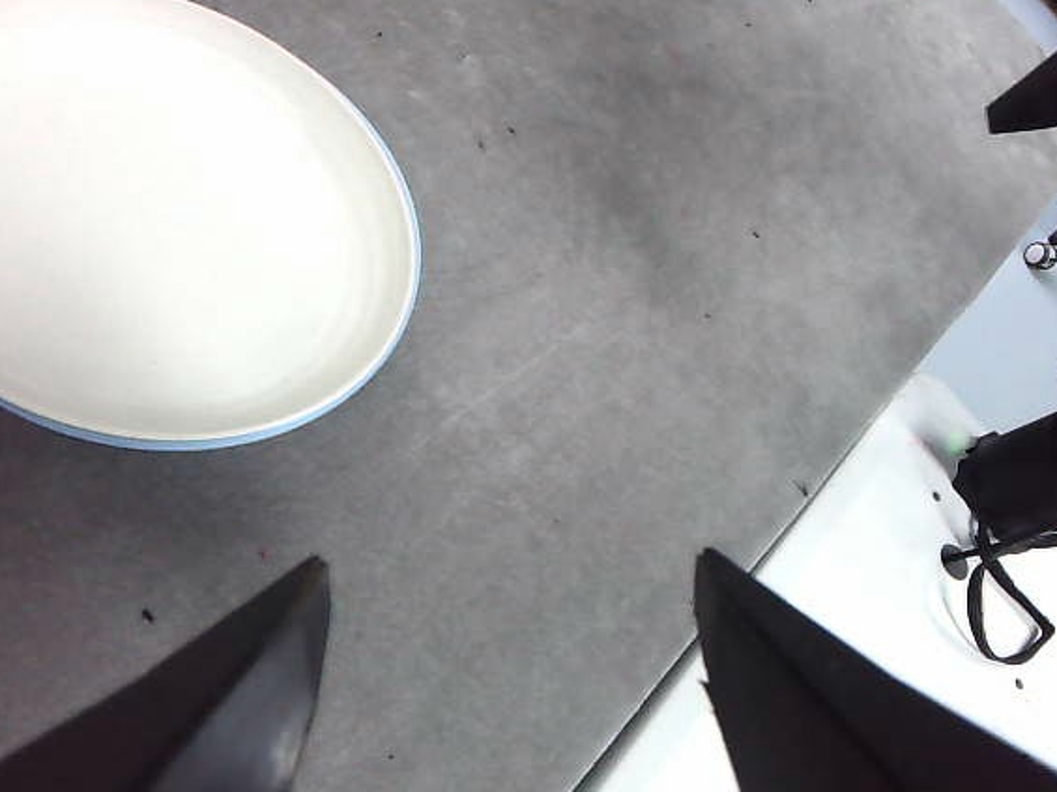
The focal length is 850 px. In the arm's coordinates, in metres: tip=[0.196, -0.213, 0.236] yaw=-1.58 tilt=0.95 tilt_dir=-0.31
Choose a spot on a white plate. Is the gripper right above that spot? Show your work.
White plate: at (137, 205)
Spot straight below the gripper: (278, 754)
Error right in the image ≈ -0.084 m
Error up in the image ≈ 0.178 m
Image right, in the arm's axes = (cos(yaw), sin(yaw)) = (cos(-1.58), sin(-1.58)) = (-0.009, -1.000)
Image up, in the arm's axes = (-sin(yaw), cos(yaw)) = (1.000, -0.009)
Move = error right × image right + error up × image up = -0.084 × (-0.009, -1.000) + 0.178 × (1.000, -0.009) = (0.179, 0.082) m
Goal = tip + move = (0.196, -0.213) + (0.179, 0.082) = (0.375, -0.131) m
Distance to move = √(0.179² + 0.082²) = 0.197 m
Lined up (within 0.02 m)? 0.197 ≥ 0.02, so no
